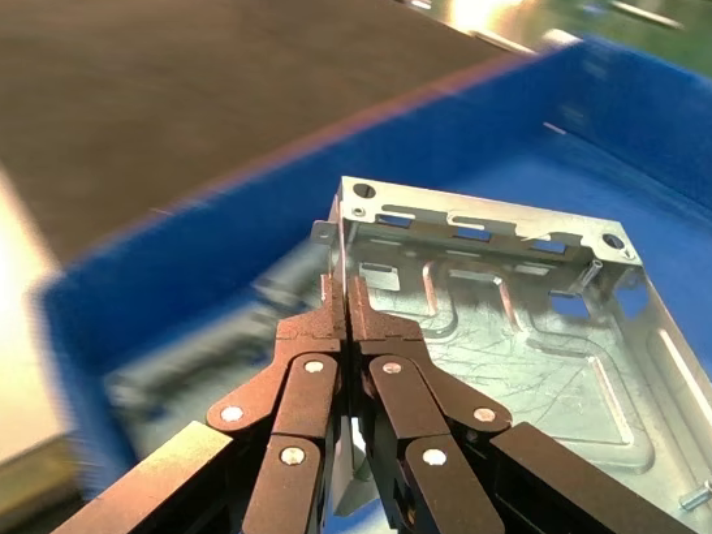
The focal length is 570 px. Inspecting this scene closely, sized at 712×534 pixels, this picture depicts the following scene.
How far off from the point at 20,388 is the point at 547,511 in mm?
674

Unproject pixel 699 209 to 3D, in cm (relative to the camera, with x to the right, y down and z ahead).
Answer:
(27.3, -4.6, 47.9)

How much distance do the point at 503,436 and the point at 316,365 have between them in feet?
0.128

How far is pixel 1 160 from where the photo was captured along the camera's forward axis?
561 millimetres

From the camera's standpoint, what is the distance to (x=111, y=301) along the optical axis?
1.107 ft

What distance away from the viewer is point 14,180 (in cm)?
53.9

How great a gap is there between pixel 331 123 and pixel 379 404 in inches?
23.38

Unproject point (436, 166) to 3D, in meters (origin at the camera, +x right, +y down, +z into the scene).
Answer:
(0.064, -0.082, 0.472)

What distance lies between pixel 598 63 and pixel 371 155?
22.1cm

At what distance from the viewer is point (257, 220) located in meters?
0.383

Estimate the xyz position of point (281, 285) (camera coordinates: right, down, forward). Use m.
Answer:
(-0.050, 0.013, 0.380)

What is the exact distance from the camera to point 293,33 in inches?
33.14

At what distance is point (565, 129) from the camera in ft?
1.784

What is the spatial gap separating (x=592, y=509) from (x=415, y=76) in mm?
750

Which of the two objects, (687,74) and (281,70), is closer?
(687,74)

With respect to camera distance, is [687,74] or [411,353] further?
[687,74]

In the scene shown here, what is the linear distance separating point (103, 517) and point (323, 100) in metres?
0.673

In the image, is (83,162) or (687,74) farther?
(83,162)

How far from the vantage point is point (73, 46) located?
0.762 meters

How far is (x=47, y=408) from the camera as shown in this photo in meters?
0.595

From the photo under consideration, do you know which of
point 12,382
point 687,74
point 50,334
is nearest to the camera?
point 50,334

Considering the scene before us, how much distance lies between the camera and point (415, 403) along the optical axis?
103 millimetres

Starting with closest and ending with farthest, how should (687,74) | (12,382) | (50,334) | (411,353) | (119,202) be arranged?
(411,353), (50,334), (687,74), (119,202), (12,382)
